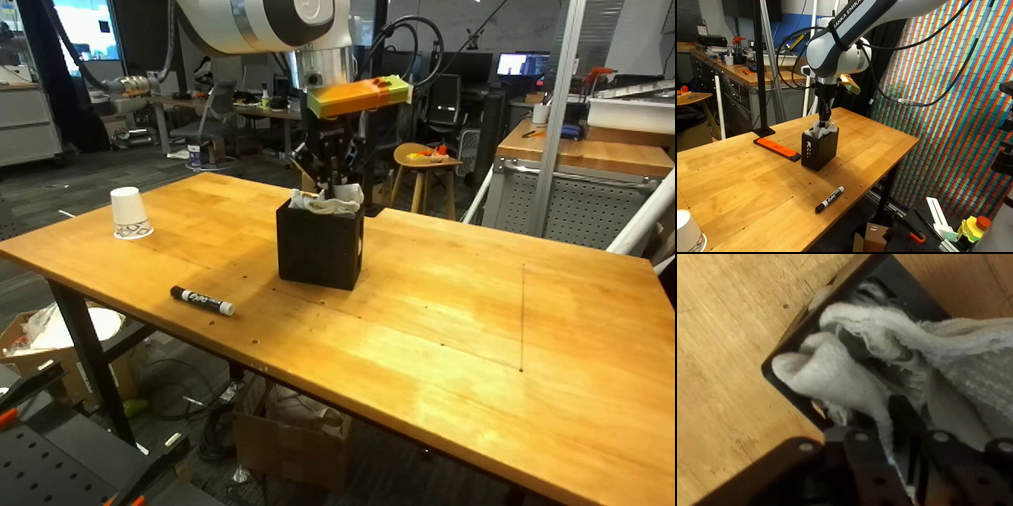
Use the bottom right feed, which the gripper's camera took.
The segment joining pixel <686, 450> and the white towel at <940, 343> has a length of 279 mm.
The depth of the white towel at <940, 343> is 149 mm.
Between pixel <686, 450> and pixel <843, 307>, the greater distance from the camera belongs to pixel <686, 450>.
Pixel <717, 466> lies at roughly 353 mm from the camera.
